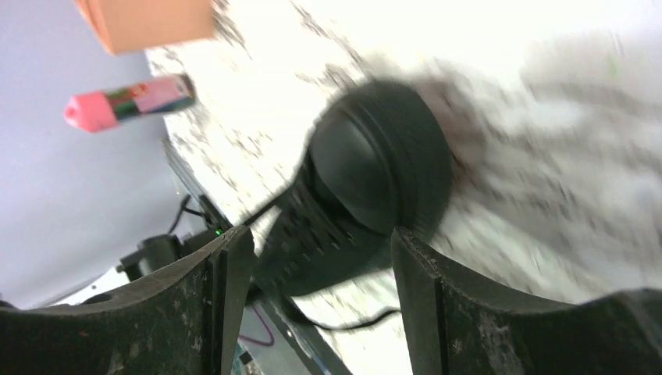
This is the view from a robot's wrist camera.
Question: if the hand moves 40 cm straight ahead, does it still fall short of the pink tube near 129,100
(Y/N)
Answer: N

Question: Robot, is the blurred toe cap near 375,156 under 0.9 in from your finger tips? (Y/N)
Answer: N

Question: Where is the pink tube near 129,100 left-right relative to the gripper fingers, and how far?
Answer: left by 22.6 cm

